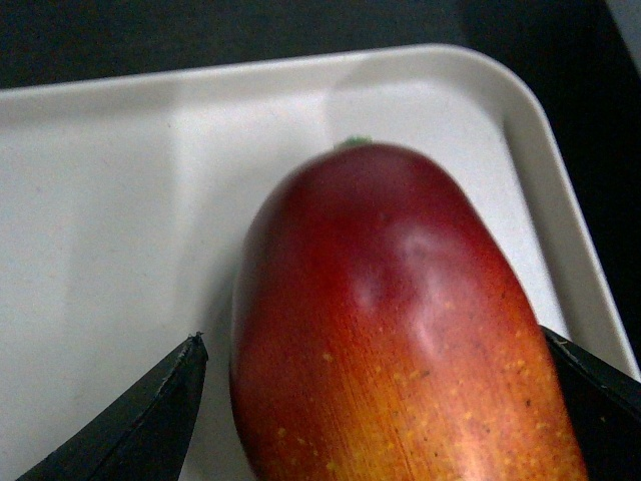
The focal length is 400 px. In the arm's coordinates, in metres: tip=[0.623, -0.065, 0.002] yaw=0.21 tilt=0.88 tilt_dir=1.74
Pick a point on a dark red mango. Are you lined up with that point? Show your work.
Dark red mango: pixel (401, 332)
Going straight down, the gripper lands at: (366, 339)
Gap right in the picture ≈ 0.001 m
Gap up in the picture ≈ -0.003 m
Picture right, in the arm's axes = (cos(yaw), sin(yaw)) = (cos(0.21), sin(0.21)) = (0.978, 0.208)
Picture up, in the arm's axes = (-sin(yaw), cos(yaw)) = (-0.208, 0.978)
Move = gap right × picture right + gap up × picture up = 0.001 × (0.978, 0.208) + (-0.003) × (-0.208, 0.978) = (0.002, -0.003) m
New position = tip + move = (0.623, -0.065) + (0.002, -0.003) = (0.625, -0.068) m
Distance to move = √(0.002² + (-0.003)²) = 0.004 m
Lined up (within 0.02 m)? 0.004 < 0.02, so yes
